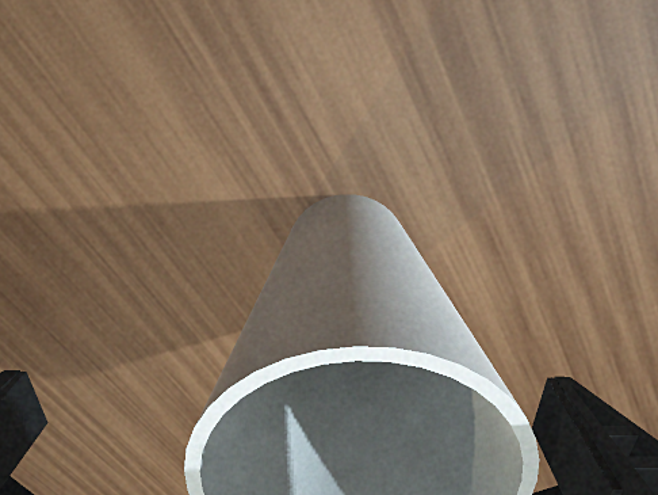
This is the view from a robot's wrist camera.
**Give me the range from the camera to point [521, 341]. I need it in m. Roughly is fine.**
Roughly 0.20 m.

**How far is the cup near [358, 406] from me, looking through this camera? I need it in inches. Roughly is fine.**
5 in, roughly.

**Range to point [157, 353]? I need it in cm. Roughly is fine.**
20 cm from the camera.

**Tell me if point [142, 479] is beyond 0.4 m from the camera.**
no

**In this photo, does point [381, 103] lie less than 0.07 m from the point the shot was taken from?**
no

